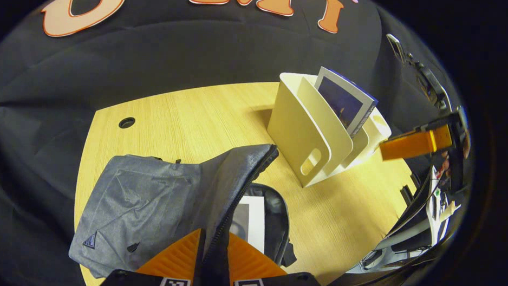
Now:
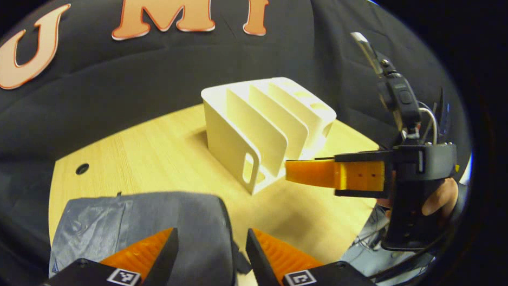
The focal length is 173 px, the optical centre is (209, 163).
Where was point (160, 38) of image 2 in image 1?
[237, 12]
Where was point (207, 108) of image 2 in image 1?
[284, 90]
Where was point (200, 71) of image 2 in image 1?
[269, 51]
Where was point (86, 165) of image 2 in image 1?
[132, 119]
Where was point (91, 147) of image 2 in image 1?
[139, 102]
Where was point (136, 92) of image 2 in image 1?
[201, 56]
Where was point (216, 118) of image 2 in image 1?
[292, 103]
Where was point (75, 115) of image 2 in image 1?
[129, 68]
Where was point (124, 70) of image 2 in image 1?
[194, 32]
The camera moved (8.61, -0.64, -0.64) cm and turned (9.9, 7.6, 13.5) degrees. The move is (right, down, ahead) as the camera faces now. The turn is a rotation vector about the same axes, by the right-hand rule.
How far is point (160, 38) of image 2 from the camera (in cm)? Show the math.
In image 1: (237, 12)
Lens distortion: too large to triangulate
Estimated depth ~ 43.0 cm
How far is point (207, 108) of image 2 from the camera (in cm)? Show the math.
In image 1: (284, 90)
Lens distortion: too large to triangulate
Estimated depth ~ 39.0 cm
